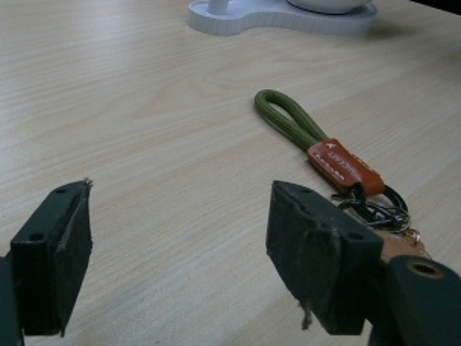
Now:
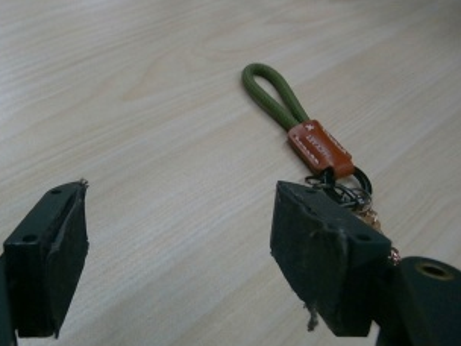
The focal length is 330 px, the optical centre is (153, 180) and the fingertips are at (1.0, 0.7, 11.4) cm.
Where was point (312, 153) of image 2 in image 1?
[336, 170]
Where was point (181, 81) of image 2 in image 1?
[192, 103]
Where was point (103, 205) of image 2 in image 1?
[109, 214]
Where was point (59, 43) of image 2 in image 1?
[70, 68]
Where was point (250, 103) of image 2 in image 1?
[265, 126]
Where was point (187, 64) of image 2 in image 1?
[198, 90]
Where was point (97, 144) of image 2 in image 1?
[105, 155]
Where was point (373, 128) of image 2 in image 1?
[397, 152]
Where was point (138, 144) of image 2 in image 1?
[148, 157]
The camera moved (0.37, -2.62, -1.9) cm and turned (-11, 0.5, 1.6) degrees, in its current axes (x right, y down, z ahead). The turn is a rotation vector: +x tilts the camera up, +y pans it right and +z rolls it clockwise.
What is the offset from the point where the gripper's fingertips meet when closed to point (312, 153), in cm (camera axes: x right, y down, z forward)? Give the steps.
In image 1: (336, 170)
Lens distortion: small
Corrected for the turn = (336, 170) rotated by (11, -0.5, -1.6) degrees = (336, 100)
Disparity in y = 100 - 153 = -53 px
Pixels from centre = 100 - 180 = -80 px
Depth = (focal length * move down - pixels from centre * move ahead) / disparity = (330 * (-2.62) - (-80) * (-1.9)) / (-53) = (-864.6 - 152) / (-53) = -1016.6 / (-53) = 19.2 cm
Right of the camera = (x - centre x) * depth / focal length = (312 - 153) * 19.2 / 330 = 9.3 cm
Down from the camera = (y - centre y) * depth / focal length = (153 - 180) * 19.2 / 330 = -1.6 cm
Offset = (right, down, depth) - fingertips = (9.3, -1.6, 19.2) - (1.0, 0.7, 11.4) = (8.3, -2.3, 7.8) cm
Between the fingers? no
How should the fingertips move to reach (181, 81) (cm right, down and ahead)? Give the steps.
In image 1: (192, 103)
Lens distortion: small
Corrected for the turn = (192, 103) rotated by (11, -0.5, -1.6) degrees = (188, 31)
Disparity in y = 31 - 81 = -50 px
Pixels from centre = 31 - 180 = -149 px
Depth = (focal length * move down - pixels from centre * move ahead) / disparity = (330 * (-2.62) - (-149) * (-1.9)) / (-50) = (-864.6 - 283.1) / (-50) = -1147.7 / (-50) = 23.0 cm
Right of the camera = (x - centre x) * depth / focal length = (181 - 153) * 23.0 / 330 = 2.0 cm
Down from the camera = (y - centre y) * depth / focal length = (81 - 180) * 23.0 / 330 = -6.9 cm
Offset = (right, down, depth) - fingertips = (2.0, -6.9, 23.0) - (1.0, 0.7, 11.4) = (1.0, -7.6, 11.6) cm
Between the fingers? no
